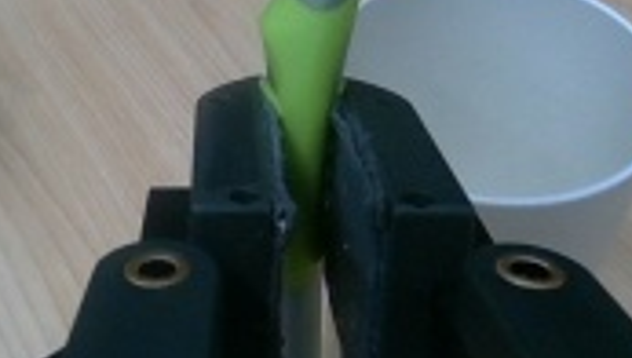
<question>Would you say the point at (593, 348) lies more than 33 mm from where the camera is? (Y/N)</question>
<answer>Y</answer>
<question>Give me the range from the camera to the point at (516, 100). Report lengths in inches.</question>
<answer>9.1 in</answer>
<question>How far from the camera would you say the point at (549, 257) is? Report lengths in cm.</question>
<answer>7.7 cm</answer>
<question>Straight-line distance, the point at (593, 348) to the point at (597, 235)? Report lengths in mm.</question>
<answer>121 mm</answer>
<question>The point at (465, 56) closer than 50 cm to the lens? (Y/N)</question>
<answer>Y</answer>
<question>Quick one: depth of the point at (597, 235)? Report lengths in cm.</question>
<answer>18.1 cm</answer>
